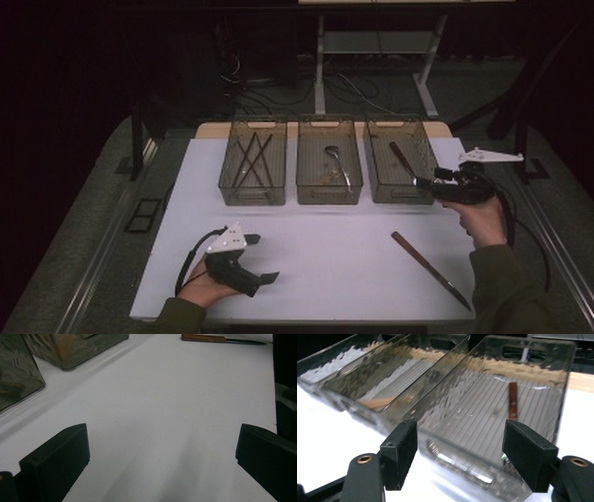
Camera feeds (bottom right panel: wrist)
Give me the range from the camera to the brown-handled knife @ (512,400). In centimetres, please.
26.7 centimetres, roughly.
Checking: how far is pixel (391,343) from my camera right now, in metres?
About 0.374 metres.
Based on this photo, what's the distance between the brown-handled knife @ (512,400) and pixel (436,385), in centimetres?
Just about 14.1 centimetres.
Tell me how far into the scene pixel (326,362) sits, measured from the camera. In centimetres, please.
Somewhere near 40.4 centimetres.
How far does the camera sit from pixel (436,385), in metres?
Roughly 0.218 metres from the viewpoint.
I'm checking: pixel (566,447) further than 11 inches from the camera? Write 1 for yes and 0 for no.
0
